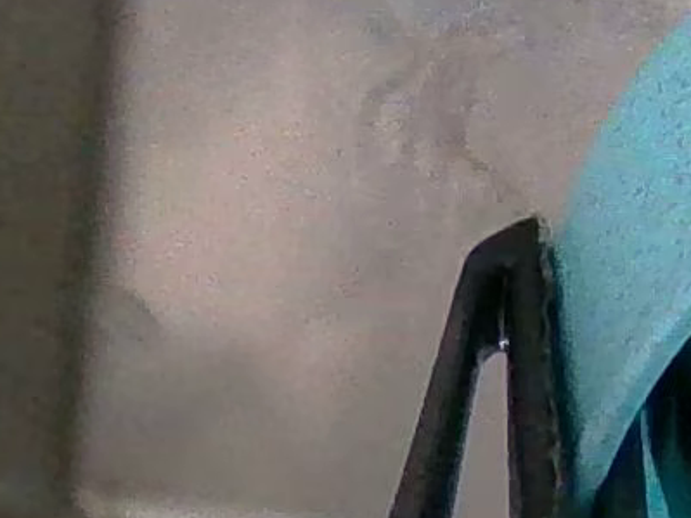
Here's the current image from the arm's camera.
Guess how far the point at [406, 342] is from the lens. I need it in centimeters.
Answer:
Around 41.8 cm.
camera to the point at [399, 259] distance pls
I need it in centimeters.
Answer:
Around 40.8 cm.
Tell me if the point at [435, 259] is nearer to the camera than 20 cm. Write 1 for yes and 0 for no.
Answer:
0
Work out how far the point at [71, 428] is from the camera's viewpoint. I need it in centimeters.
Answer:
Around 40.8 cm.
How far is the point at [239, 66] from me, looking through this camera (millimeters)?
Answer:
Around 387 mm.
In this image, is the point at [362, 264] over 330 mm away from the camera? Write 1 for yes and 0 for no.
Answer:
1
